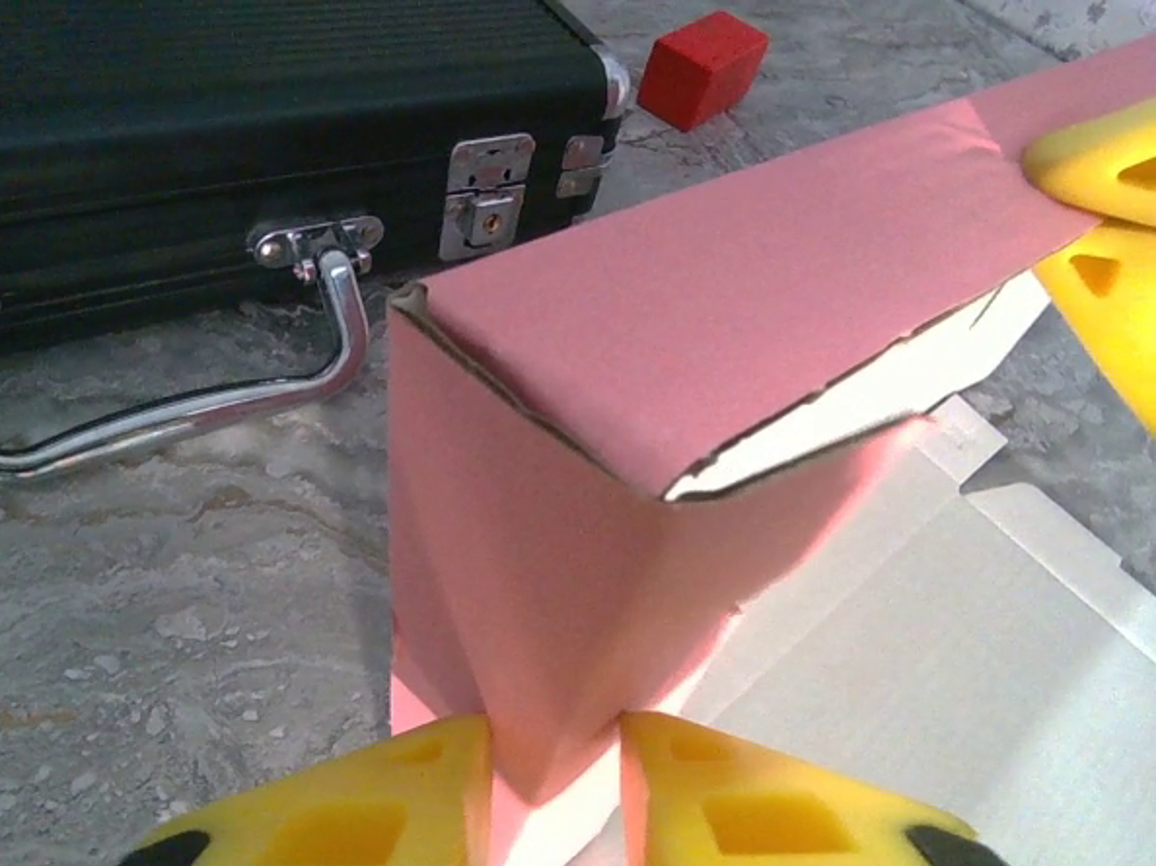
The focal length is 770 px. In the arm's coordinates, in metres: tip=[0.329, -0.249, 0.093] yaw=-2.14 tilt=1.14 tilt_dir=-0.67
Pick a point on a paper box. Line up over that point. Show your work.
Paper box: at (691, 351)
Going straight down, the gripper lands at: (553, 755)
Offset right in the image: about 0.002 m
Offset up in the image: about 0.019 m
Image right, in the arm's axes = (cos(yaw), sin(yaw)) = (cos(-2.14), sin(-2.14)) = (-0.539, -0.842)
Image up, in the arm's axes = (-sin(yaw), cos(yaw)) = (0.842, -0.539)
Move = offset right * image right + offset up * image up = 0.002 * (-0.539, -0.842) + 0.019 * (0.842, -0.539) = (0.015, -0.012) m
Target = tip + move = (0.329, -0.249) + (0.015, -0.012) = (0.344, -0.261) m
Distance to move = sqrt(0.015^2 + (-0.012)^2) = 0.019 m
Lined up already (within 0.02 m)? 0.019 < 0.02, so yes
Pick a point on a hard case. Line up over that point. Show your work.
Hard case: at (203, 117)
Going straight down, the gripper lands at: (553, 755)
Offset right in the image: about -0.080 m
Offset up in the image: about 0.139 m
Image right, in the arm's axes = (cos(yaw), sin(yaw)) = (cos(-2.14), sin(-2.14)) = (-0.539, -0.842)
Image up, in the arm's axes = (-sin(yaw), cos(yaw)) = (0.842, -0.539)
Move = offset right * image right + offset up * image up = -0.080 * (-0.539, -0.842) + 0.139 * (0.842, -0.539) = (0.160, -0.008) m
Target = tip + move = (0.329, -0.249) + (0.160, -0.008) = (0.489, -0.257) m
Distance to move = sqrt(0.160^2 + (-0.008)^2) = 0.160 m
Lined up already (within 0.02 m)? 0.160 >= 0.02, so no
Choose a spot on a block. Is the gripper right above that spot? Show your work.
Block: at (699, 63)
Going straight down, the gripper lands at: (553, 755)
Offset right in the image: about 0.070 m
Offset up in the image: about 0.302 m
Image right, in the arm's axes = (cos(yaw), sin(yaw)) = (cos(-2.14), sin(-2.14)) = (-0.539, -0.842)
Image up, in the arm's axes = (-sin(yaw), cos(yaw)) = (0.842, -0.539)
Move = offset right * image right + offset up * image up = 0.070 * (-0.539, -0.842) + 0.302 * (0.842, -0.539) = (0.217, -0.222) m
Target = tip + move = (0.329, -0.249) + (0.217, -0.222) = (0.546, -0.471) m
Distance to move = sqrt(0.217^2 + (-0.222)^2) = 0.310 m
Lined up (within 0.02 m)? 0.310 >= 0.02, so no
